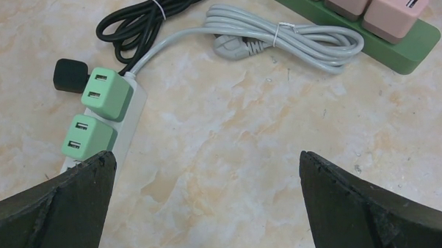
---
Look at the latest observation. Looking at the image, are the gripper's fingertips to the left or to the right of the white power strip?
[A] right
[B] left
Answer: A
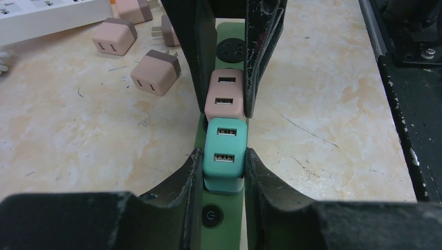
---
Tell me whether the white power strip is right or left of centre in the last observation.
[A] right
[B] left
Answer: B
